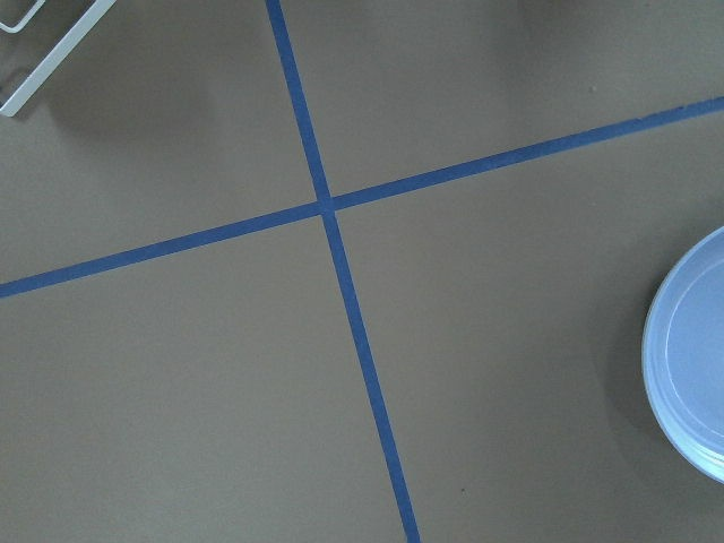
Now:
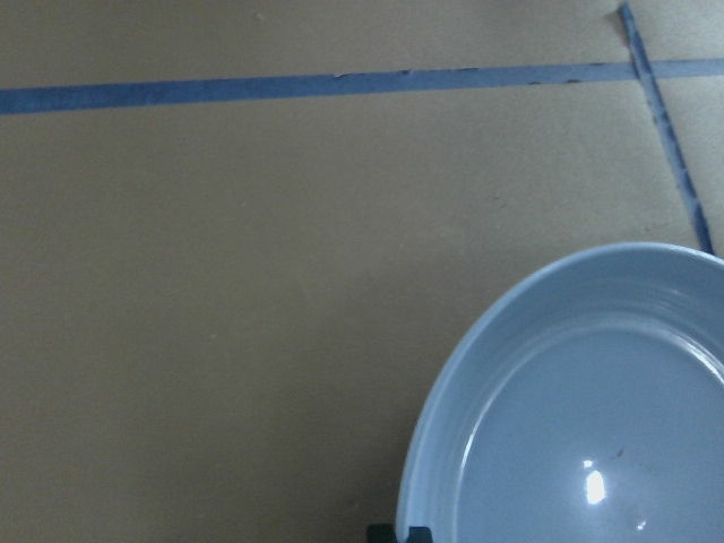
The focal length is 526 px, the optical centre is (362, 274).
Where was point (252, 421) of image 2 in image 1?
[601, 310]
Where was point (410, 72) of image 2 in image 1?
[684, 107]
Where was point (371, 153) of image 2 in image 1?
[659, 164]
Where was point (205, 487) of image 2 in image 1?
[582, 338]
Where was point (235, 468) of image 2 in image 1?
[595, 331]
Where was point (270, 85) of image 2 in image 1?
[602, 132]
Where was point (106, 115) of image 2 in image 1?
[522, 166]
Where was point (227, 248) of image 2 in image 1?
[585, 228]
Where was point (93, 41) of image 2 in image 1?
[511, 124]
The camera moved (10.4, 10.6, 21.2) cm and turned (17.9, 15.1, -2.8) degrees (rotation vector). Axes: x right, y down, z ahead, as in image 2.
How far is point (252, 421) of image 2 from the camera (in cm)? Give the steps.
Same point in image 1: (601, 310)
Lens distortion: small
Without the rotation = (601, 310) rotated by (-17.9, -15.1, 2.8) degrees = (453, 484)
Disparity in x = 453 - 252 = 201 px
Pixels from centre = 453 - 362 = 91 px
Depth = (focal length * move right - pixels from centre * move ahead) / disparity = (526 * 10.4 - 91 * 21.2) / 201 = (5470.4 - 1929.2) / 201 = 3541.2 / 201 = 17.6 cm
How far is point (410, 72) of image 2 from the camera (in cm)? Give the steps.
Same point in image 1: (684, 107)
Lens distortion: small
Without the rotation = (684, 107) rotated by (-17.9, -15.1, 2.8) degrees = (510, 296)
Disparity in y = 296 - 72 = 224 px
Pixels from centre = 296 - 274 = 22 px
Depth = (focal length * move down - pixels from centre * move ahead) / disparity = (526 * 10.6 - 22 * 21.2) / 224 = (5575.6 - 466.4) / 224 = 5109.2 / 224 = 22.8 cm
